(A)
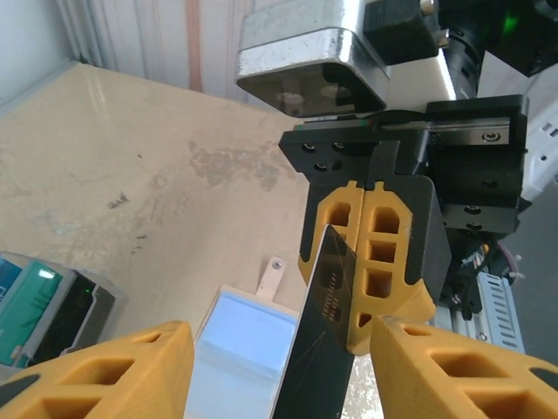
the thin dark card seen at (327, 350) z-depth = 12 centimeters
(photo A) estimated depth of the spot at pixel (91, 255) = 42 centimeters
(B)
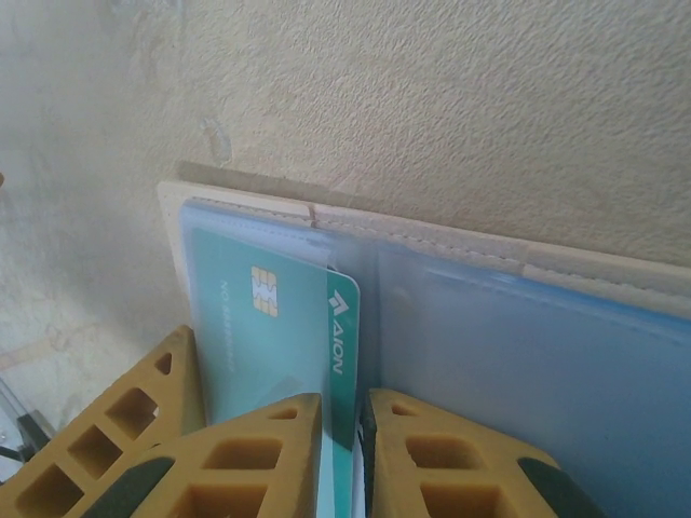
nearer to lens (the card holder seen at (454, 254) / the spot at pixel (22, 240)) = the card holder seen at (454, 254)
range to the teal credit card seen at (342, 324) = 9 centimeters
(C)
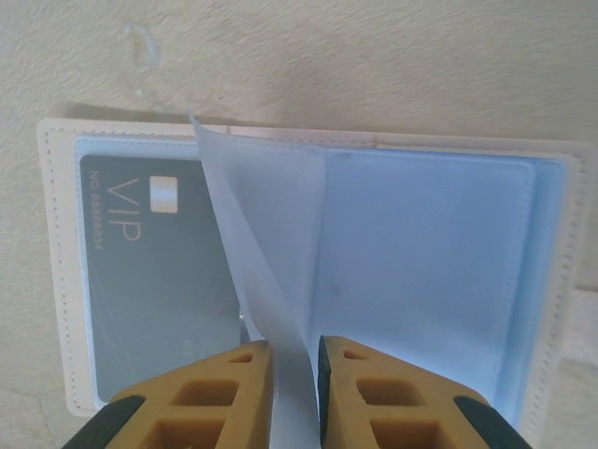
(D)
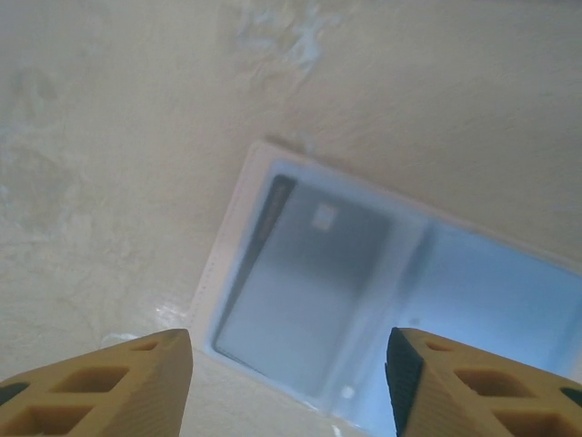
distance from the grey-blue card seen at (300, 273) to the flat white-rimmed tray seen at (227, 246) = 4 centimeters
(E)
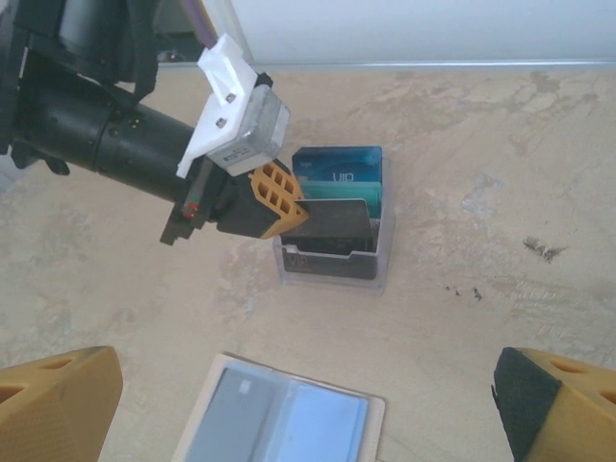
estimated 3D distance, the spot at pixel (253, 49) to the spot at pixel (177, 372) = 63 centimeters
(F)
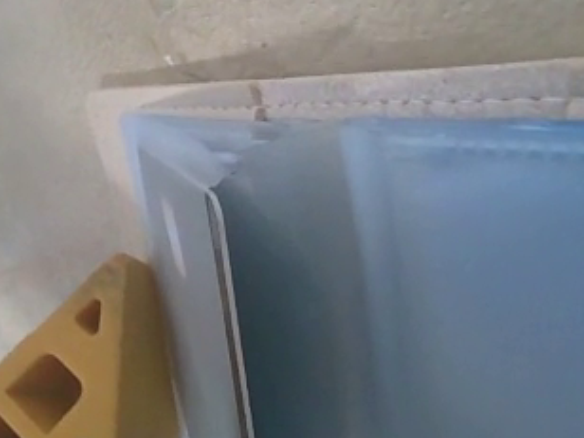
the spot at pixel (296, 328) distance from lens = 11 centimeters
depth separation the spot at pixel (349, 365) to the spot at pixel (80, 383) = 3 centimeters
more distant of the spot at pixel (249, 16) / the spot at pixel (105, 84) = the spot at pixel (105, 84)
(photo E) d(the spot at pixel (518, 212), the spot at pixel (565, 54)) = 33 centimeters
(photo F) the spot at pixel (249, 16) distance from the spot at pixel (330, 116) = 2 centimeters
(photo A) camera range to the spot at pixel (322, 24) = 9 centimeters
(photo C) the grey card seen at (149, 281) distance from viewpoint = 12 centimeters
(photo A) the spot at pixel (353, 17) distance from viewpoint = 9 centimeters
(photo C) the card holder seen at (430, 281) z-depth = 11 centimeters
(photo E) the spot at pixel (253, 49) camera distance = 75 centimeters
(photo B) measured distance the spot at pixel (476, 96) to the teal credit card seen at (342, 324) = 5 centimeters
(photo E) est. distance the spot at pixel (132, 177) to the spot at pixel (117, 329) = 23 centimeters
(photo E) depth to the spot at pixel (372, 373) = 32 centimeters
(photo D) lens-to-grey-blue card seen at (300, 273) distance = 16 centimeters
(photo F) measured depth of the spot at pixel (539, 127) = 7 centimeters
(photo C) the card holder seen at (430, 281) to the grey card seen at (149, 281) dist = 9 centimeters
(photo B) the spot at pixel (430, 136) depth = 7 centimeters
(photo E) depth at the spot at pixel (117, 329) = 41 centimeters
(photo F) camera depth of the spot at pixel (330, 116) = 9 centimeters
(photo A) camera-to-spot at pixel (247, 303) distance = 40 centimeters
